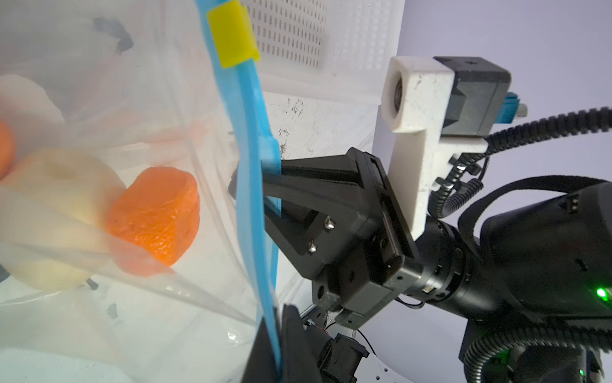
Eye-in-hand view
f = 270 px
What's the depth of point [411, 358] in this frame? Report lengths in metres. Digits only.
0.829

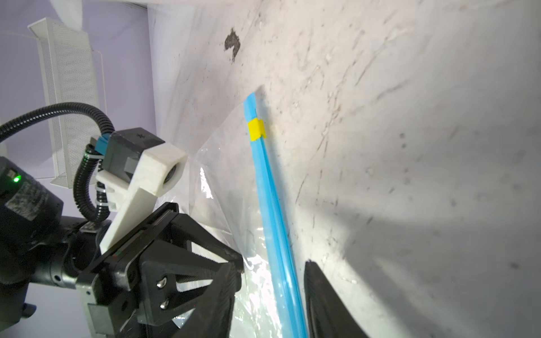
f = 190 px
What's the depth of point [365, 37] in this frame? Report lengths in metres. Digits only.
0.083

